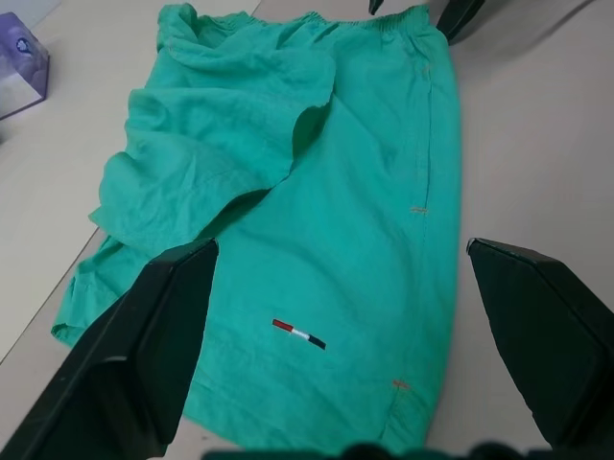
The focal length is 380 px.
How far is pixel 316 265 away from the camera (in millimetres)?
238

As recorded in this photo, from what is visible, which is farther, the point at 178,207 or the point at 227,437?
the point at 178,207

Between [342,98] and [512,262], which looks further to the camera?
[342,98]

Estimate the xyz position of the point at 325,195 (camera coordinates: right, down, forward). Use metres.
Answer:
(0.014, -0.026, 0.267)

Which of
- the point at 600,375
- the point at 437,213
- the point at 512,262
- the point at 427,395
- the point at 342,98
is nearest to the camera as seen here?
the point at 600,375

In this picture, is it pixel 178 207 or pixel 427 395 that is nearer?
pixel 427 395

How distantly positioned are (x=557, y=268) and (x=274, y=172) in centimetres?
23.2

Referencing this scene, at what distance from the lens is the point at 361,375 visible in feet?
0.65

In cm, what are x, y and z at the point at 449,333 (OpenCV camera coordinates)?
(7.6, 5.4, 20.0)

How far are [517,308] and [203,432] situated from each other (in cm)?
19.1

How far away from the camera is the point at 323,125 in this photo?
29.7 centimetres

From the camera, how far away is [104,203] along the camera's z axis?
28.4cm

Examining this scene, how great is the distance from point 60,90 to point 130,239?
1.097ft

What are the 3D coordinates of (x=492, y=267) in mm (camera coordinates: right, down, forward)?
(46, 9, 92)

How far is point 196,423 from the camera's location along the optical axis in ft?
0.70

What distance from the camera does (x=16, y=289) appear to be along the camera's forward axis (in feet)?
1.00

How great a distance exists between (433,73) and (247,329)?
236mm

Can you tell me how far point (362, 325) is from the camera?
0.21 m

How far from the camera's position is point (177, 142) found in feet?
0.95

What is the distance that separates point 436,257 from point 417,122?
11.1 centimetres

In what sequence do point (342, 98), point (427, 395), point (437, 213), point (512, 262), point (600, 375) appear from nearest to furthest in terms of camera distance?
1. point (600, 375)
2. point (512, 262)
3. point (427, 395)
4. point (437, 213)
5. point (342, 98)

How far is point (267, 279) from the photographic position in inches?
9.46

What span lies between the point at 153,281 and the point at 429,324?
0.550 ft
